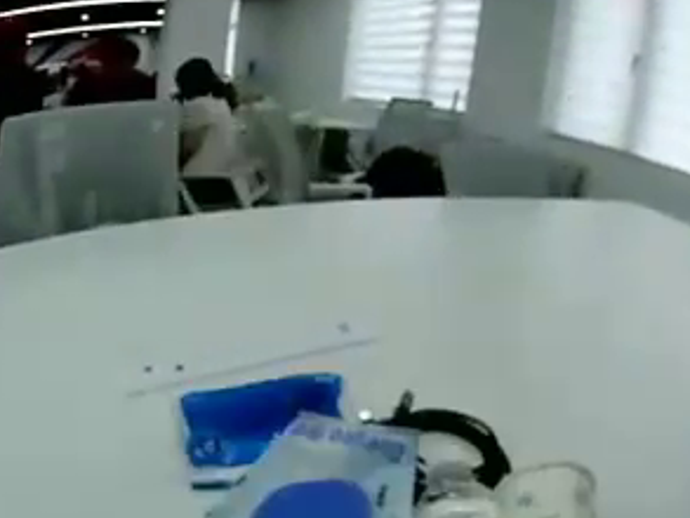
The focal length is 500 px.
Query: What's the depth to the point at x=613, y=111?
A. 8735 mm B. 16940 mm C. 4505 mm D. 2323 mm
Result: D. 2323 mm
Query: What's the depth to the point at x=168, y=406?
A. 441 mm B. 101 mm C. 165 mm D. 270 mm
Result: A. 441 mm
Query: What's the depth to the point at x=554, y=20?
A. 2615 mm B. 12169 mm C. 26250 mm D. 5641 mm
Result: A. 2615 mm
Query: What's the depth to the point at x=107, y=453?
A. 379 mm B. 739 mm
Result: A. 379 mm
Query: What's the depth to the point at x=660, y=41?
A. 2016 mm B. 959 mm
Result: A. 2016 mm
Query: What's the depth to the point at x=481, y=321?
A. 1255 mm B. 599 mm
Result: B. 599 mm
